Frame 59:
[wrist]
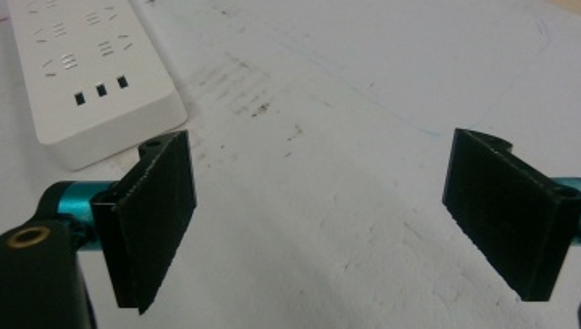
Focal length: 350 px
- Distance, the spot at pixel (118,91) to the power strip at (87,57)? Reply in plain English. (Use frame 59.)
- The distance of the spot at pixel (118,91) from the power strip at (87,57) is about 1.8 inches.
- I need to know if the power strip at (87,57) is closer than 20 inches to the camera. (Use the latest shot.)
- Yes.
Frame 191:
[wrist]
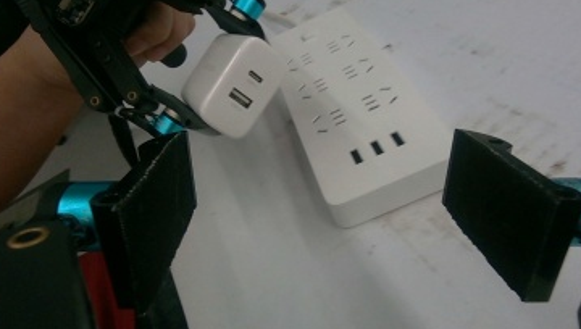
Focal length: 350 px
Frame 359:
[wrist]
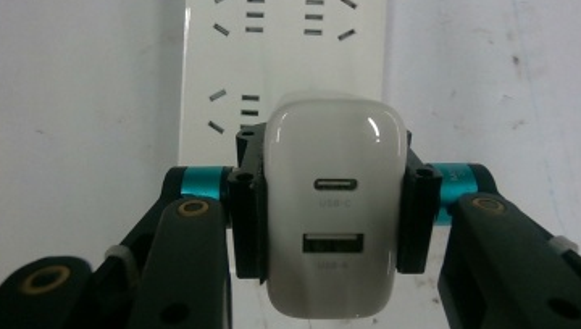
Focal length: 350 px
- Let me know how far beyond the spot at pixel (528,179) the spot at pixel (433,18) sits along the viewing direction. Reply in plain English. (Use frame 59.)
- Along the optical axis, the spot at pixel (433,18) is offset behind the spot at pixel (528,179) by 8.8 inches.
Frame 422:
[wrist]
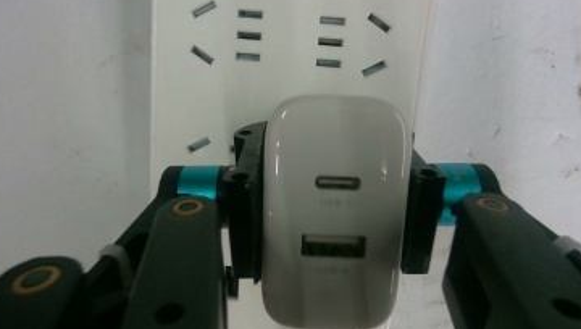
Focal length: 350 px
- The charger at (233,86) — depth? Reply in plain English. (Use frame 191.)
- The distance between the lens and the charger at (233,86) is 6.5 inches.
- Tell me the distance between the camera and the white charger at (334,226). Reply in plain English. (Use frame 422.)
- The white charger at (334,226) has a depth from the camera of 3.4 inches.
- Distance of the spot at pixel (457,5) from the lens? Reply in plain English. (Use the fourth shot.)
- Along the camera's viewing axis, the spot at pixel (457,5) is 5.3 inches out.
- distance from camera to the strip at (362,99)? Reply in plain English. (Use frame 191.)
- The scene depth at the strip at (362,99) is 10.1 inches.
